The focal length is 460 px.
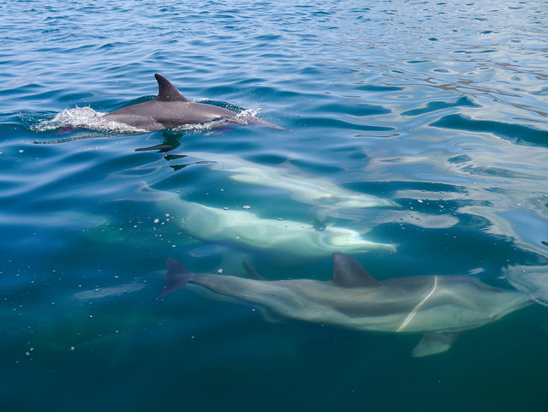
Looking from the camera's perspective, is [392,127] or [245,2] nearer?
[392,127]

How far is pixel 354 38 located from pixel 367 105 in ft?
28.5

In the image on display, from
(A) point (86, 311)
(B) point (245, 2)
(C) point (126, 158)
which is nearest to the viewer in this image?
(A) point (86, 311)

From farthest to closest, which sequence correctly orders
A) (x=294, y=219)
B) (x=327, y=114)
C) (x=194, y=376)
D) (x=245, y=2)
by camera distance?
(x=245, y=2)
(x=327, y=114)
(x=294, y=219)
(x=194, y=376)

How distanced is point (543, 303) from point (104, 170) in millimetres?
5864

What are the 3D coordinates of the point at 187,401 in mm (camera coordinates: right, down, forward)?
(-575, 1291, 3035)

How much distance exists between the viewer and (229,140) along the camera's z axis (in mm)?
8172

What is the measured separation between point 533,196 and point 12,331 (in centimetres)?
569

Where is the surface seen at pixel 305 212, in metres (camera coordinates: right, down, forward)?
(0.39, 0.09, 5.73)

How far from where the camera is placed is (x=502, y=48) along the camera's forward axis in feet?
48.8

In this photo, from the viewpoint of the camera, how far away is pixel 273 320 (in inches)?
152

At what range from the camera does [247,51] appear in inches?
638

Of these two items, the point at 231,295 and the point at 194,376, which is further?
the point at 231,295

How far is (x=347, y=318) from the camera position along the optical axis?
3.88 metres

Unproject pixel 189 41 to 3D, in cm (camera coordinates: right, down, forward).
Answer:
(-339, -661, 1845)

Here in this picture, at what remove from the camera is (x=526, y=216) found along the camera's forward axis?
512 cm

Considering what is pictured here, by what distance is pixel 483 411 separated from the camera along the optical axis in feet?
9.55

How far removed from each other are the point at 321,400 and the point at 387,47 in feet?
49.1

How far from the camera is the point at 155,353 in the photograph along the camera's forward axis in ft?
11.3

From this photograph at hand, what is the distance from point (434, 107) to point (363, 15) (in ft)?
48.7

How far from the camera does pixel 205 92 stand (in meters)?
11.3

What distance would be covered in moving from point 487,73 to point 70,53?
1404cm

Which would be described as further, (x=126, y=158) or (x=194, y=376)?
(x=126, y=158)
